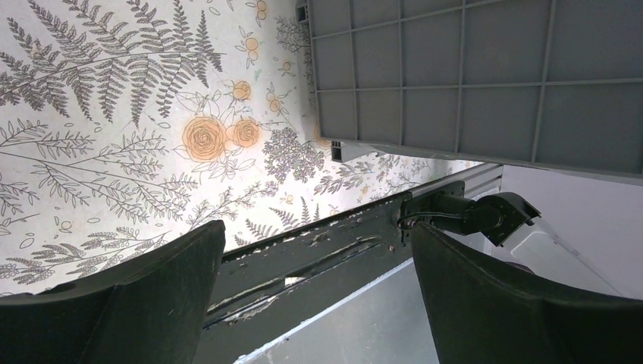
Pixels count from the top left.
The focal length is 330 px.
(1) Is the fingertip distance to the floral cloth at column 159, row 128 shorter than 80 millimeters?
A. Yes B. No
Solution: B. No
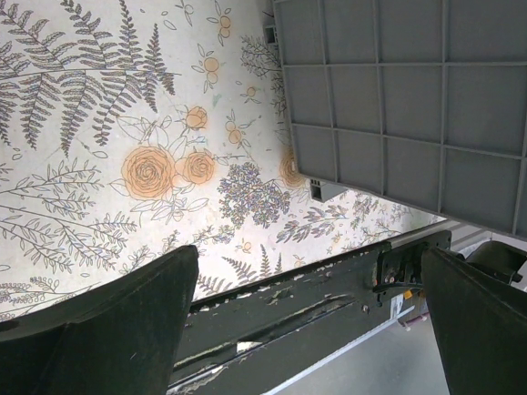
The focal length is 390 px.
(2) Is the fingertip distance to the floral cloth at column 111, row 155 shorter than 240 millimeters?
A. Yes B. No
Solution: A. Yes
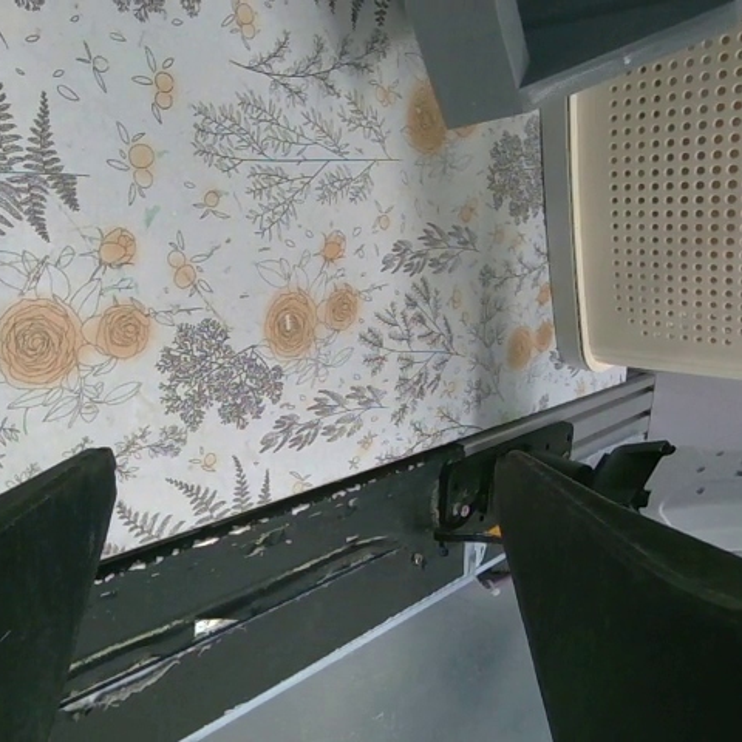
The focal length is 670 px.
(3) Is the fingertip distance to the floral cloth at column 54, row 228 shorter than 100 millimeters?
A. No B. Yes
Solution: A. No
